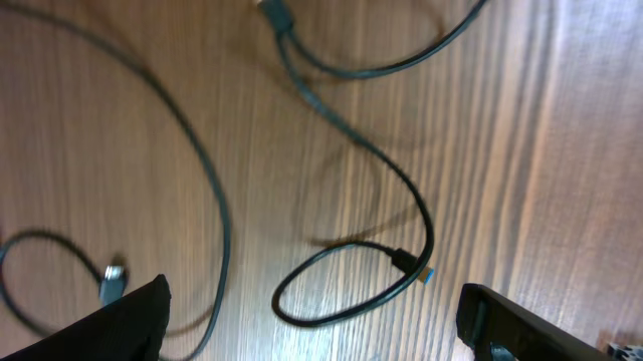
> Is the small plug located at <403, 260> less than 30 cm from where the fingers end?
yep
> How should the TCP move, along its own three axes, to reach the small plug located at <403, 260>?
right 7.0 cm / down 10.3 cm / forward 14.8 cm
